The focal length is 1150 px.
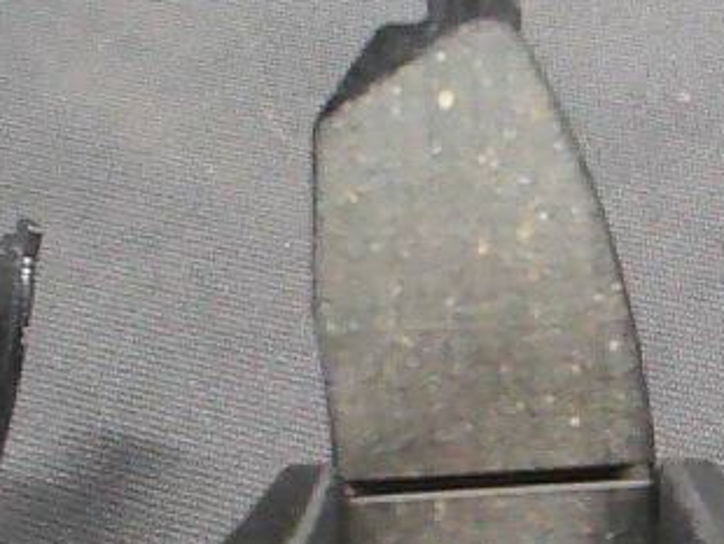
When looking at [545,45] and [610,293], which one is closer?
[610,293]

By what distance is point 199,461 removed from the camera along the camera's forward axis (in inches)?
13.44

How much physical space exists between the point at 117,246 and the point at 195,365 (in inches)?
2.25

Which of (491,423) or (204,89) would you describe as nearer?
(491,423)

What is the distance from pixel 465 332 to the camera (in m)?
0.12

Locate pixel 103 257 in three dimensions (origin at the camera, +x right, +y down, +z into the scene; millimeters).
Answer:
(-83, -5, 391)

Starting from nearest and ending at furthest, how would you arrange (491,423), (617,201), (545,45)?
(491,423)
(617,201)
(545,45)

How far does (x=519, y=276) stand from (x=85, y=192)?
30.9 centimetres

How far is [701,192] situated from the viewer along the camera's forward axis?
35.8 cm

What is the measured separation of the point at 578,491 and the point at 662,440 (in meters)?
0.21

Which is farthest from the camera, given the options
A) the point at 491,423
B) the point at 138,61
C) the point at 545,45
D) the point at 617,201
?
the point at 138,61

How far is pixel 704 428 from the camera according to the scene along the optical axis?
0.32m

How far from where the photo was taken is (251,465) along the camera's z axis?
337 millimetres

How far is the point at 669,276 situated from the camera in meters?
0.34

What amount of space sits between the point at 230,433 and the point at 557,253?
0.24 meters

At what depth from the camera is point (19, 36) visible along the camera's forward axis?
18.04 inches

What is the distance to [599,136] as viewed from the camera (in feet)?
1.24

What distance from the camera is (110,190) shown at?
407mm

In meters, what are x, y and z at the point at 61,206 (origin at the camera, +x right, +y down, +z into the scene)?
(-0.100, -0.022, 0.406)

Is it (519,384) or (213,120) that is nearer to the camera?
(519,384)

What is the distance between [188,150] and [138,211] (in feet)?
0.09

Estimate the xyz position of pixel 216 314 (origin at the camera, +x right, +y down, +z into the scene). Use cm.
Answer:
(-4.4, 1.3, 36.9)

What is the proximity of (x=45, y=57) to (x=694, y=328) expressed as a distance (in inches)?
10.32
